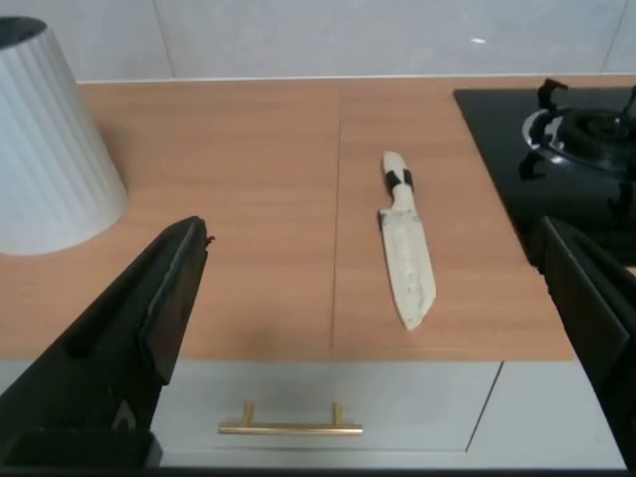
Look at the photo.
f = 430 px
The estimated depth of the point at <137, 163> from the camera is 58.4 centimetres.
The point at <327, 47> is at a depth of 77.1 centimetres.
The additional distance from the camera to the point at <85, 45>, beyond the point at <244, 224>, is 32.3 centimetres.
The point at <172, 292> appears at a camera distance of 9.5 centimetres.
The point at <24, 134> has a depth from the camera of 40.2 centimetres.
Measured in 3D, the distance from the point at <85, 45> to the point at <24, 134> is 49.7 centimetres.
